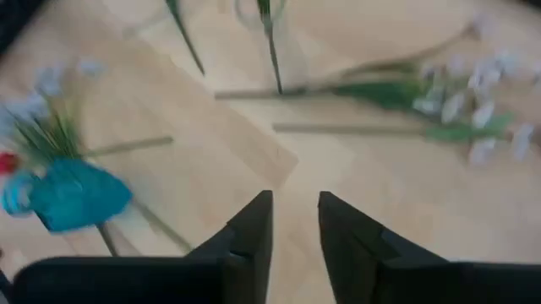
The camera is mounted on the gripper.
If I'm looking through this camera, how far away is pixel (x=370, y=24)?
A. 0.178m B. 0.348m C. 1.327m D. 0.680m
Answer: B.
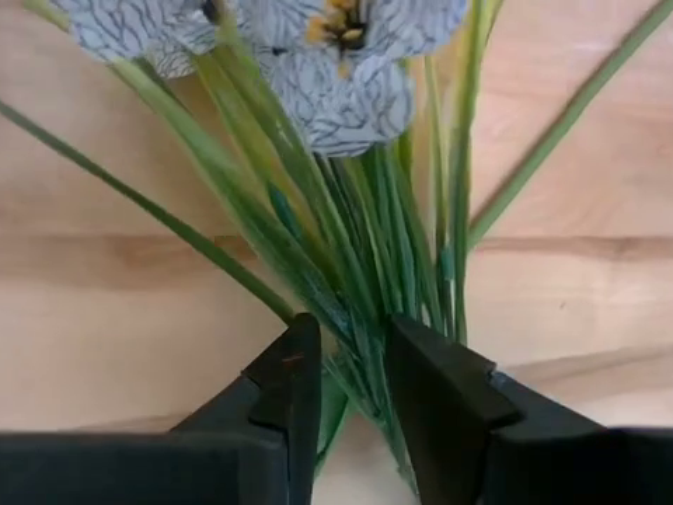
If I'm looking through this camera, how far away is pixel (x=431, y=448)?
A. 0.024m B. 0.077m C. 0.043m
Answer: B.
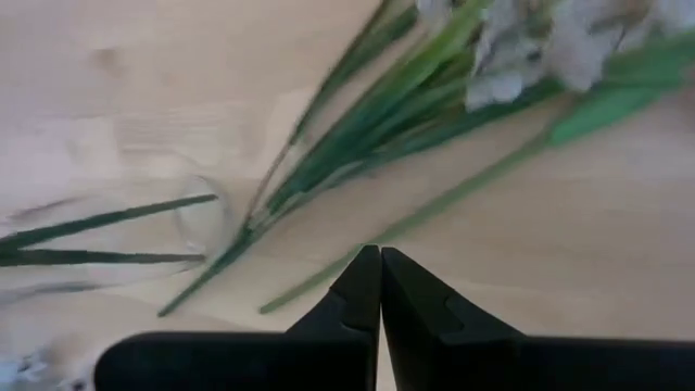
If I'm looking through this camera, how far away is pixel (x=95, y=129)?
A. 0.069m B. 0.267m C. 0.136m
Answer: B.
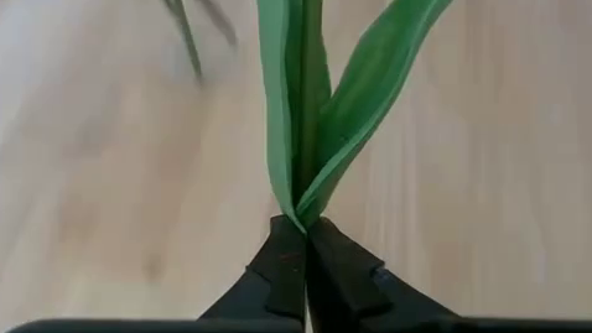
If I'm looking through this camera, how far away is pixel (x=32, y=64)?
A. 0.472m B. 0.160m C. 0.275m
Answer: C.
